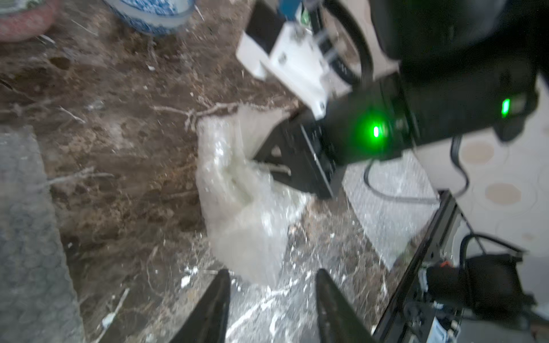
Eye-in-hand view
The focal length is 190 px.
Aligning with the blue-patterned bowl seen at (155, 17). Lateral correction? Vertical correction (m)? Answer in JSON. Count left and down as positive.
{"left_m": 0.13, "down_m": -0.14}
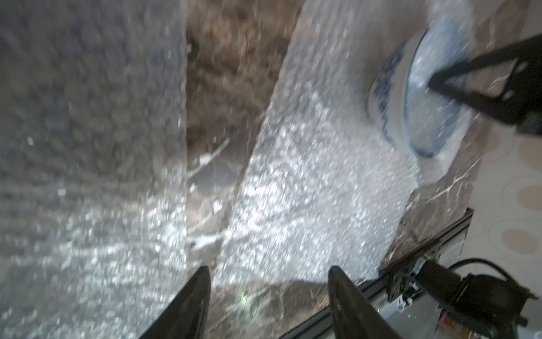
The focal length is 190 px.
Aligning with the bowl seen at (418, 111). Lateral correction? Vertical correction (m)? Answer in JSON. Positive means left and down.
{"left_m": -0.17, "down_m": -0.05}
